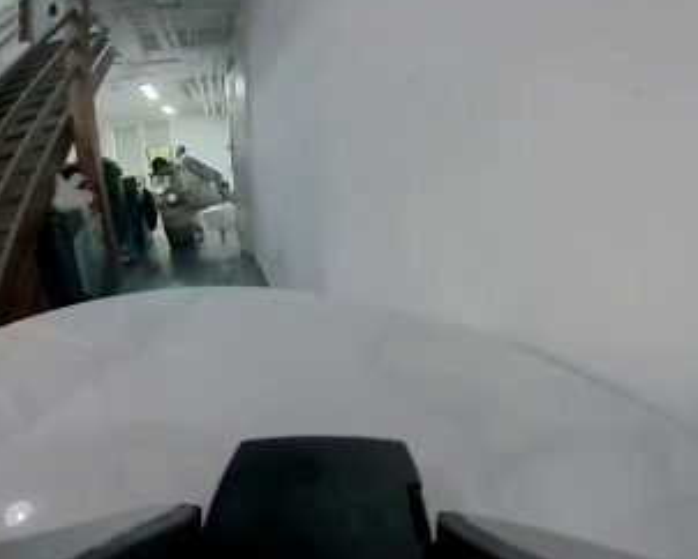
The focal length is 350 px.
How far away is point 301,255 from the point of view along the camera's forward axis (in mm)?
1234

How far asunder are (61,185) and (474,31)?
2.351m

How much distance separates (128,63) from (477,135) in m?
4.444

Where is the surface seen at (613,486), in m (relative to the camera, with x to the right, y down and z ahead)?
(0.117, 0.084, 0.115)

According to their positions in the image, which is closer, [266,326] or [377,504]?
[377,504]

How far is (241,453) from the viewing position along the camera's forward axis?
0.354ft

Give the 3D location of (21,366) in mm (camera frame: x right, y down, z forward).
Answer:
(-238, 54, 186)

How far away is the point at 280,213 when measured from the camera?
1.548 meters

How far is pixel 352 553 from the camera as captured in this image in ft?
0.279

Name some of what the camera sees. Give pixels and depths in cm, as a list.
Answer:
- round white table (153, 363): 19.8 cm

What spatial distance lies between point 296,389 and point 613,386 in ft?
0.762

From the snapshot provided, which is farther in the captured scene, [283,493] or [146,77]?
[146,77]

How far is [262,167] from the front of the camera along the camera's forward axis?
1.942 meters

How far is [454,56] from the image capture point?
37.1 centimetres

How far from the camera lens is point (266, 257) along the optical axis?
2158mm

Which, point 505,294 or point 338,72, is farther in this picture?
point 338,72

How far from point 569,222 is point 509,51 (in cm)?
17.3

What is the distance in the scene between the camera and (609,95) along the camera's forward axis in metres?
0.214
